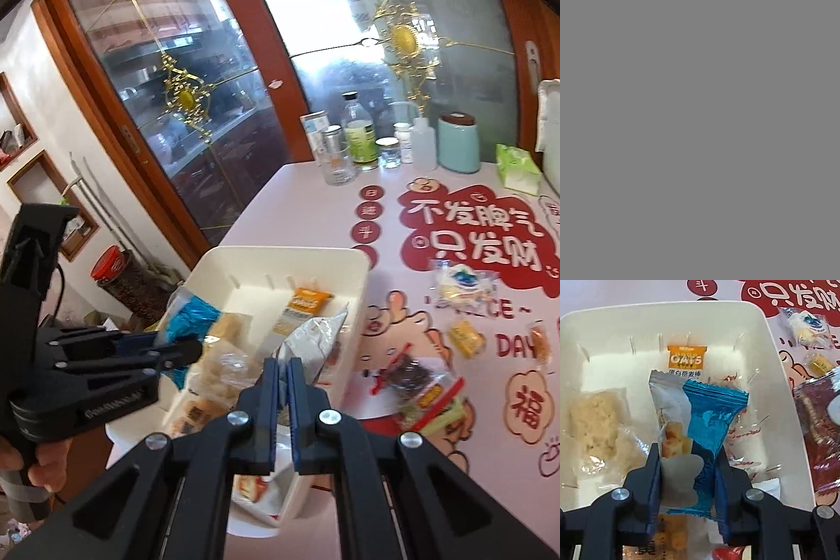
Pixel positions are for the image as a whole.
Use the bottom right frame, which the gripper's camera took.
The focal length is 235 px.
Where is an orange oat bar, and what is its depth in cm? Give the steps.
Location: (684, 360)
Edges: (668, 361), (703, 363)
Size in the image = √((703 − 668)² + (363 − 361)²) = 35 px
Physical size ≈ 4.4 cm
Distance from the camera = focal length × physical size / size in the image = 235 × 4.4 / 35 = 29.5 cm
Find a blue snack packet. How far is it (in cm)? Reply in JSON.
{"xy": [711, 422], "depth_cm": 10.3}
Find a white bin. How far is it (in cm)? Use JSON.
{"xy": [562, 332], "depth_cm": 23.8}
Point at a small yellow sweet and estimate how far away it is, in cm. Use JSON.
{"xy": [819, 364], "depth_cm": 30.8}
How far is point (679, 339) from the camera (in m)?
0.299
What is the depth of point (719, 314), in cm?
26.7
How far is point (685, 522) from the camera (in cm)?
18.9
